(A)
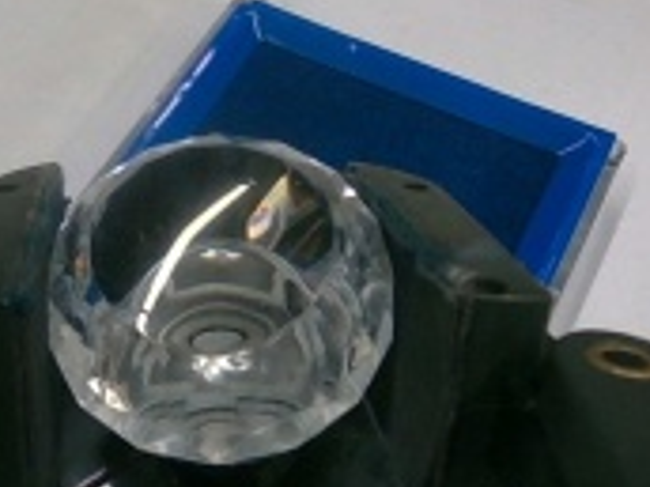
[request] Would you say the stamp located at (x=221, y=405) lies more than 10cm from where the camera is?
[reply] nope
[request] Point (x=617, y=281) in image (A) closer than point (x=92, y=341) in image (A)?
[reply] nope
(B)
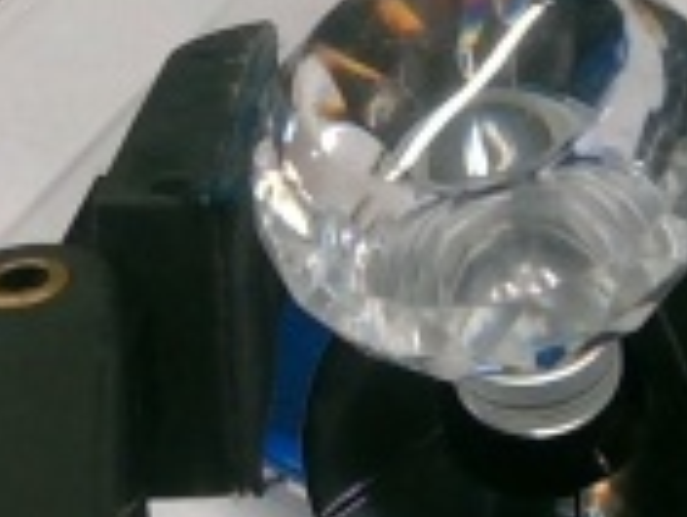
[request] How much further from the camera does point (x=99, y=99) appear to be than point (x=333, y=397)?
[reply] roughly 15.3cm
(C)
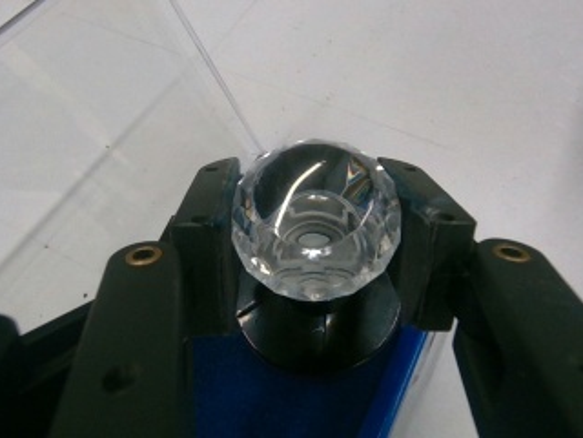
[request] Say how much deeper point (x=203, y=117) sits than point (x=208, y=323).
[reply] roughly 10.7cm
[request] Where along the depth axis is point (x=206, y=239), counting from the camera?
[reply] roughly 7.8cm
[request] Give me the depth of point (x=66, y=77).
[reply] roughly 21.1cm
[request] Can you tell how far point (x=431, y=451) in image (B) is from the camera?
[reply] roughly 10.7cm
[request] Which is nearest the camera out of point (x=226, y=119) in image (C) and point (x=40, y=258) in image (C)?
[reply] point (x=40, y=258) in image (C)
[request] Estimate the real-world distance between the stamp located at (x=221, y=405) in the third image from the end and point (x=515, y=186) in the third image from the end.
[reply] roughly 10.1cm
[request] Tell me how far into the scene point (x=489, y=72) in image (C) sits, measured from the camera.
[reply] roughly 20.2cm
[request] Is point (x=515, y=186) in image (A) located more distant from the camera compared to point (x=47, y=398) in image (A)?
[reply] yep
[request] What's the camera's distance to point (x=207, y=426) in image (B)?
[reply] roughly 8.5cm
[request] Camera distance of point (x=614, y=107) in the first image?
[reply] roughly 20.1cm
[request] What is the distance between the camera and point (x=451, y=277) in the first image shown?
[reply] roughly 8.3cm
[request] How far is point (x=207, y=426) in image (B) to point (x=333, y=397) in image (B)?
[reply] roughly 2.9cm
